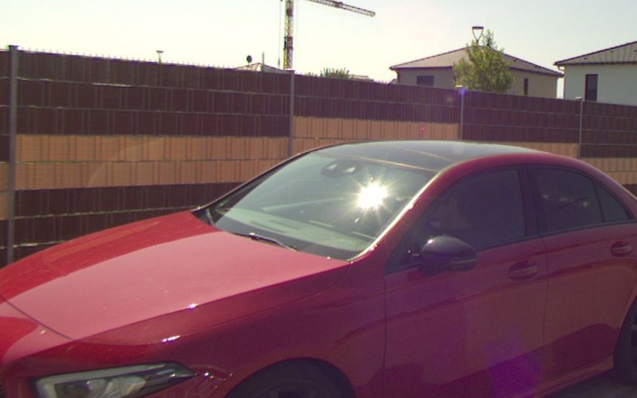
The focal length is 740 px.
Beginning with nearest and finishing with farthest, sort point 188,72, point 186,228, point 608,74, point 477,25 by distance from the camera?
point 186,228
point 188,72
point 477,25
point 608,74

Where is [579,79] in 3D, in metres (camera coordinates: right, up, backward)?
(19.54, 8.56, -53.32)

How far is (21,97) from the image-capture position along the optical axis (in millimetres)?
5752

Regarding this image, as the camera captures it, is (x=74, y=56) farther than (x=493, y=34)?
No

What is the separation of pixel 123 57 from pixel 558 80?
63871 millimetres

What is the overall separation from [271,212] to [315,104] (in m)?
3.09

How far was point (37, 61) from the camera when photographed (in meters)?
5.79

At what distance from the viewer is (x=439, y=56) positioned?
62668 mm

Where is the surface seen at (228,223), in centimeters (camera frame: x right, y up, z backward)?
(-45, -11, -393)

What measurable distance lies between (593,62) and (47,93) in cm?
5239

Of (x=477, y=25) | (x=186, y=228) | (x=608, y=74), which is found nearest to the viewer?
(x=186, y=228)

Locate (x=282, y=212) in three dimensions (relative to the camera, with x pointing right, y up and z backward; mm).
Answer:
(-209, -76, -4620)

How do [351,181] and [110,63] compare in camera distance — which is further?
[110,63]

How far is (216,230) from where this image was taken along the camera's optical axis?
3.63 meters

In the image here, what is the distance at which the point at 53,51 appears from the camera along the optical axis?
586 centimetres

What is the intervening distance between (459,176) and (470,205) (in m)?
0.50

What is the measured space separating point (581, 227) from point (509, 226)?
40cm

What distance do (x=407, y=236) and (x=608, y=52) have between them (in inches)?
2087

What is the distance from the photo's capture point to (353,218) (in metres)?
5.00

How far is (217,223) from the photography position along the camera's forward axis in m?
3.78

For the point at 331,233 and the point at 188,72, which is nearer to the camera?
the point at 331,233

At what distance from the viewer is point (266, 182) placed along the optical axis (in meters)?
4.42

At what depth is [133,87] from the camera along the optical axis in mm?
6263
